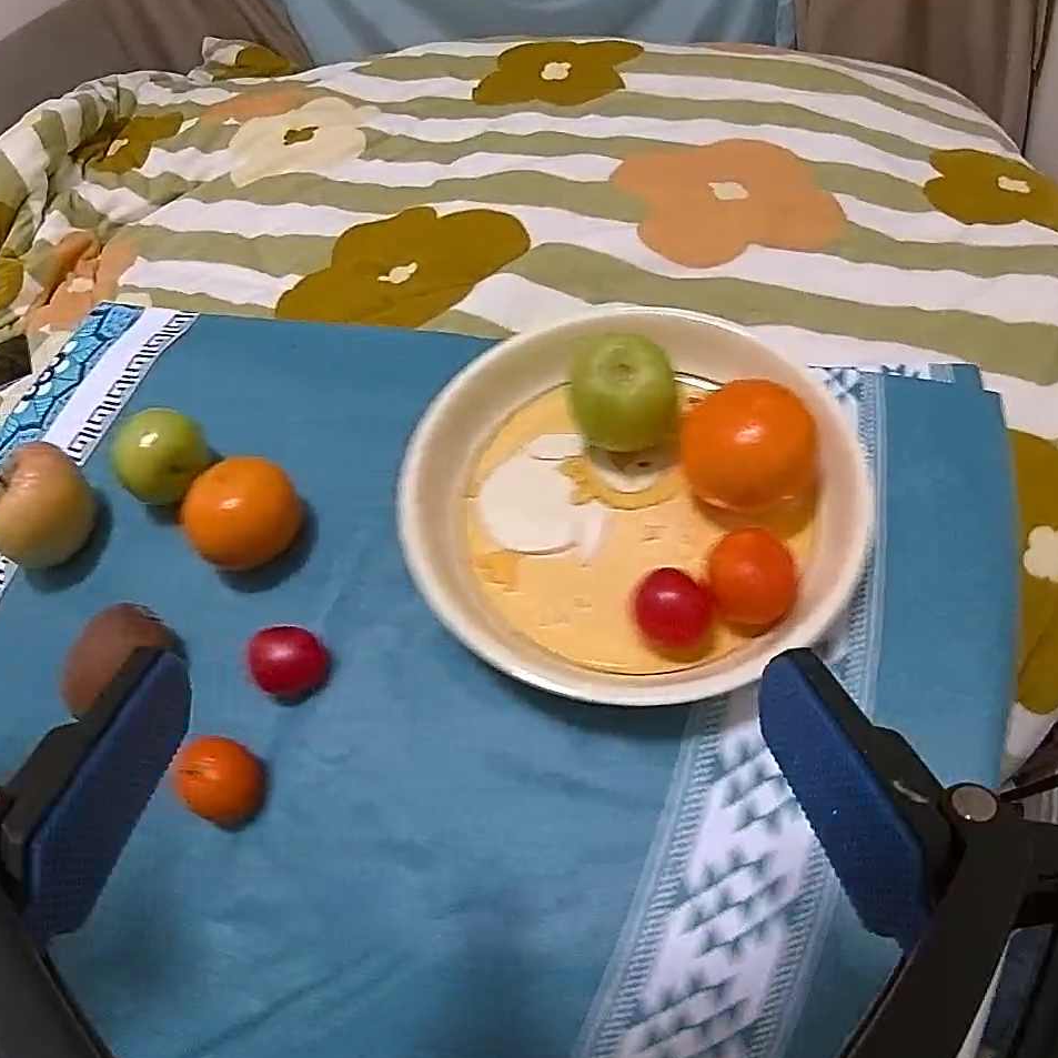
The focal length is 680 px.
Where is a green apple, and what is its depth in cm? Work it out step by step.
Pixel: (624, 383)
Opposite edges: (623, 333), (623, 451)
Size in pixels = 451 − 333 = 118 px
Actual size ≈ 5.2 cm
Distance = focal length × actual size ÷ size in pixels = 680 × 5.2 ÷ 118 = 30.0 cm
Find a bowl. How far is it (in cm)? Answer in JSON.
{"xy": [704, 349], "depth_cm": 32.1}
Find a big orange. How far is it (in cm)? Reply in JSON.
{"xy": [747, 439], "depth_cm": 25.1}
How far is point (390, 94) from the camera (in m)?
1.08
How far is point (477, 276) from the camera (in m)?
0.72
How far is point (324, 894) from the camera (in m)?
0.22
